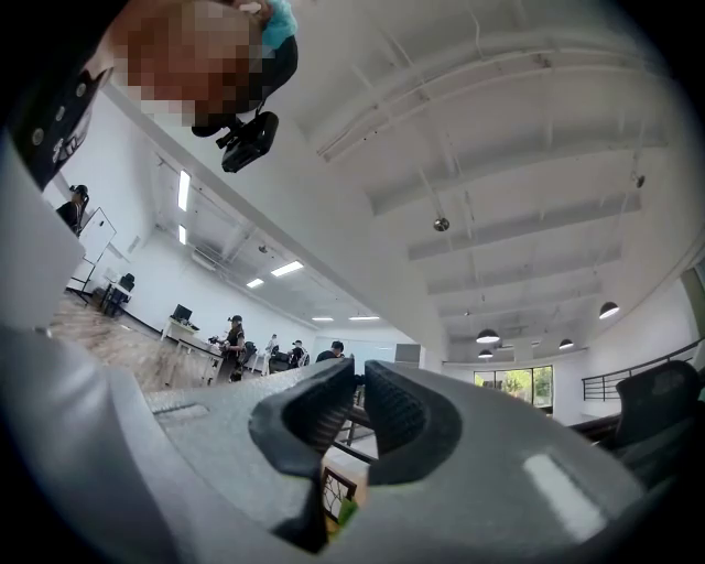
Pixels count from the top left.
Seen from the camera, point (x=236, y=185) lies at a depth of one hundred eleven centimetres.
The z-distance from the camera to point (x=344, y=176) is two hundred twenty-four centimetres.
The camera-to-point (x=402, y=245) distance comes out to three hundred forty-four centimetres.
